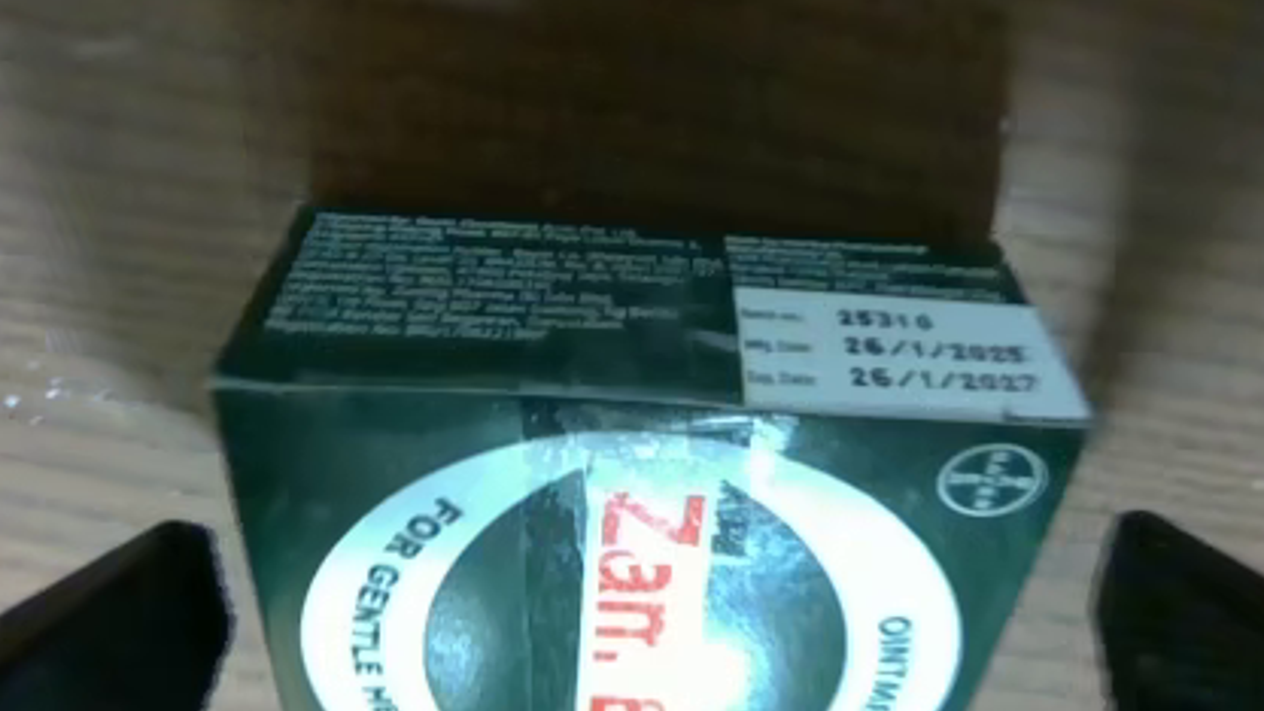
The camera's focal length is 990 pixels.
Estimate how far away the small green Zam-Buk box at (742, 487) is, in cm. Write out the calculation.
Real size ≈ 6.1 cm
Edges: (235, 487), (1061, 487)
Size in pixels = 1061 - 235 = 826 px
Distance = focal length × real size / size in pixels = 990 × 6.1 / 826 = 7.3 cm
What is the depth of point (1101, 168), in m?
0.087
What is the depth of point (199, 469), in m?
0.106
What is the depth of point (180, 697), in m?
0.088
